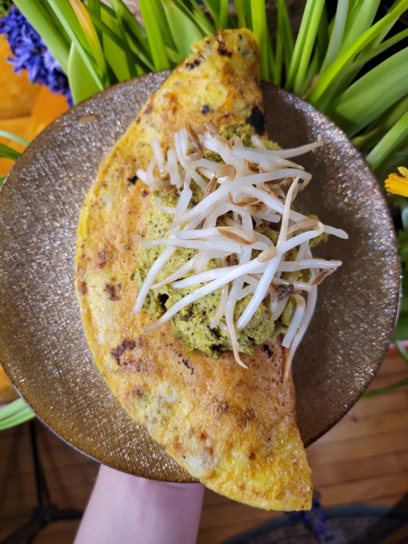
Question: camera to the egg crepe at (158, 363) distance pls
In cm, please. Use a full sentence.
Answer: The distance between the lens and the egg crepe at (158, 363) is 28.8 cm.

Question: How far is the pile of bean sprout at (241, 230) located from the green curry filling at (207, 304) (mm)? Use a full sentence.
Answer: A straight line from the pile of bean sprout at (241, 230) to the green curry filling at (207, 304) would be 41 mm long.

